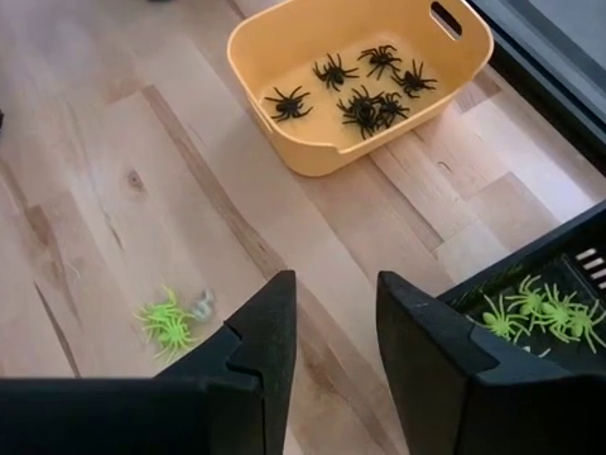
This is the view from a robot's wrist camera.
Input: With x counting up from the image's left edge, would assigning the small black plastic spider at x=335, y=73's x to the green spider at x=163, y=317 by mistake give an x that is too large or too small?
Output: too large
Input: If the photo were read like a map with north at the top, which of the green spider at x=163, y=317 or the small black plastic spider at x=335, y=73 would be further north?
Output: the small black plastic spider
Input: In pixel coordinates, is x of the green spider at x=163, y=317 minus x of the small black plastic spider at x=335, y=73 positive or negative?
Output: negative
